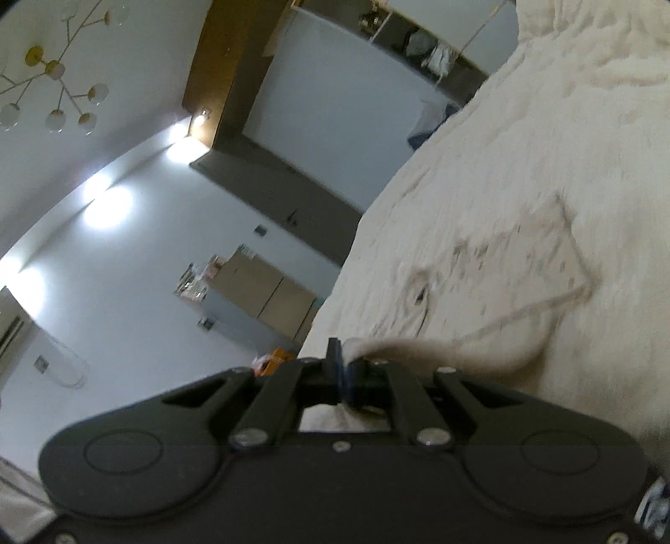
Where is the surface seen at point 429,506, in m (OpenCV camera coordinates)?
(0.014, 0.035, 0.040)

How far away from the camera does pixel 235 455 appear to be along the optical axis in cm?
5.1

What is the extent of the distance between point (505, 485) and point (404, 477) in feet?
0.061

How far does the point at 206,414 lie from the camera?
0.063 m

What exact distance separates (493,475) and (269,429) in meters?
0.046

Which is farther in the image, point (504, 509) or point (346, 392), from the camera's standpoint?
point (346, 392)

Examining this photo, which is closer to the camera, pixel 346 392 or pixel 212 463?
pixel 212 463

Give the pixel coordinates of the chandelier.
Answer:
(55, 69)

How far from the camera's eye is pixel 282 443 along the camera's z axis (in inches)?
2.28

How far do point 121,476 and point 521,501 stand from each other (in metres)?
0.070

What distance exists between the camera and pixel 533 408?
2.46 inches

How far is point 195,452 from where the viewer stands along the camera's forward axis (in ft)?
0.161

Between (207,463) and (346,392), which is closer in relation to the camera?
(207,463)

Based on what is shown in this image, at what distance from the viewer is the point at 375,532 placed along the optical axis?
0.116 feet

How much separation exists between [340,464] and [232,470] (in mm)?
20

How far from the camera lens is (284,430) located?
0.212 ft

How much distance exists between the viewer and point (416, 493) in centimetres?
4.3

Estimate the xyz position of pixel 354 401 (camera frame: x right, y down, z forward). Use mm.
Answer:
(4, 37, 97)
